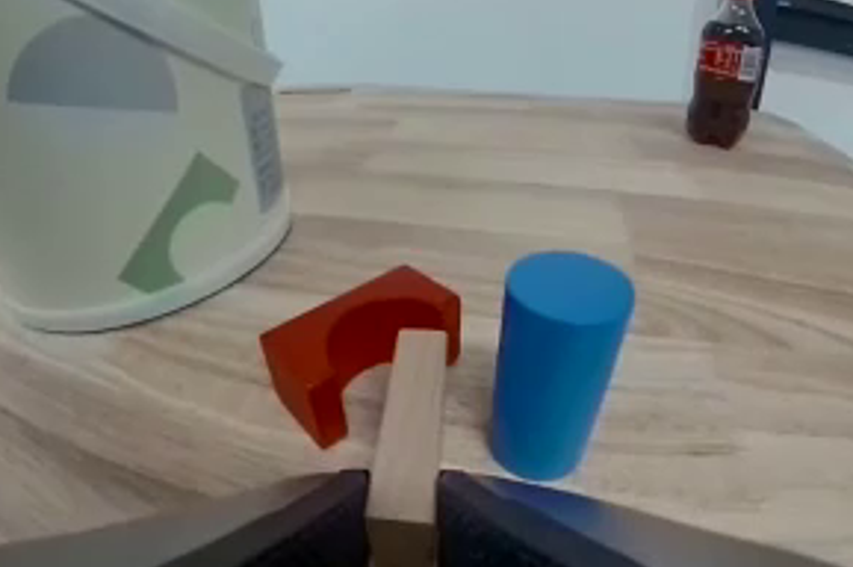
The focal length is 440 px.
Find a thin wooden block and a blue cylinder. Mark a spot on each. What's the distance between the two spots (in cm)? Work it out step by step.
Thin wooden block: at (402, 509), depth ≈ 10.0 cm
Blue cylinder: at (565, 302), depth ≈ 9.4 cm
Gap in the image plane ≈ 6.3 cm
Depth gap = 10.0 − 9.4 = 0.6 cm
Straight-line distance = √(gap in the image plane² + depth gap²) = √(6.3² + 0.6²) = 6.3 cm
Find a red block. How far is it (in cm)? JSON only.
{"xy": [329, 344], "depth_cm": 13.4}
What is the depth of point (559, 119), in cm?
46.1
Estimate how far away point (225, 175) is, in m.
0.193
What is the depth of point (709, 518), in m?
0.100
